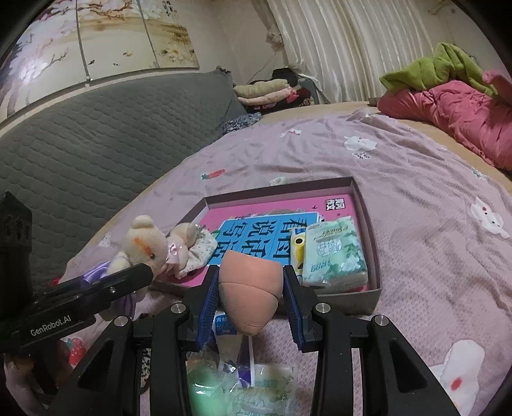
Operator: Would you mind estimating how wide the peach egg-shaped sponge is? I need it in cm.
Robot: Around 3.3 centimeters
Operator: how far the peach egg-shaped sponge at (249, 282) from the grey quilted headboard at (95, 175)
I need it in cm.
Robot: Around 75.3 centimeters
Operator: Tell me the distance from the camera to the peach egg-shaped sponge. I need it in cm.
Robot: Around 9.7 centimeters
